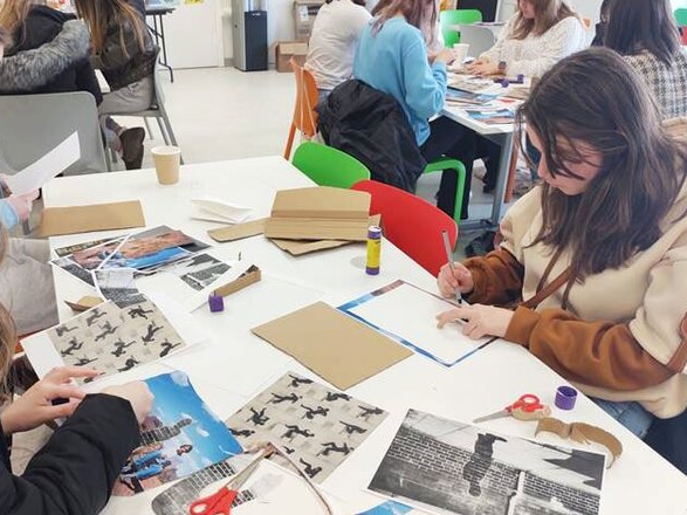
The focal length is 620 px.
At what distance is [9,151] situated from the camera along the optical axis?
8.75 feet

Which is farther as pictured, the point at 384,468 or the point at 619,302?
the point at 619,302

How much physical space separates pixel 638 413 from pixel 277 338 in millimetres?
694

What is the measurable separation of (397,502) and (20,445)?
61cm

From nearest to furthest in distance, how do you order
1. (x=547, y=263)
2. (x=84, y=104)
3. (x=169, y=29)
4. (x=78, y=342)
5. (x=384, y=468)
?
(x=384, y=468) → (x=78, y=342) → (x=547, y=263) → (x=84, y=104) → (x=169, y=29)

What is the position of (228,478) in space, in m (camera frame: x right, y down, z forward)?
(-0.16, 0.31, 0.85)

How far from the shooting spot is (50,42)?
2.72 metres

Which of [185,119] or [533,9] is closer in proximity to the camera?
[533,9]

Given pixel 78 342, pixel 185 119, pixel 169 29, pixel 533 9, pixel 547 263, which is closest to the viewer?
pixel 78 342

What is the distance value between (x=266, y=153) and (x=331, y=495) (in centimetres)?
380

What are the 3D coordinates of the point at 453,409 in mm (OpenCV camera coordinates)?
(176, 243, 999)

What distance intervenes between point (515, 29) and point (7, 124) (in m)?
2.80

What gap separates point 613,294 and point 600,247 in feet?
0.31

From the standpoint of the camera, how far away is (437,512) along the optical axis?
81 centimetres

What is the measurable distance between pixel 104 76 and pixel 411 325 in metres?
2.67

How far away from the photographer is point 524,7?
3.51m

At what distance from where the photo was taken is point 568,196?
51.7 inches

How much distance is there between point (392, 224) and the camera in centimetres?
172

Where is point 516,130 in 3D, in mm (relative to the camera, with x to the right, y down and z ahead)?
(407, -299, 1474)

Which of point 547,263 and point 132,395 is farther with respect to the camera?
point 547,263

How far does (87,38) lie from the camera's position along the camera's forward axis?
9.20 feet

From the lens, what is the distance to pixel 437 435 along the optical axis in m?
0.94

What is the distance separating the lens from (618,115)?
1.14 meters
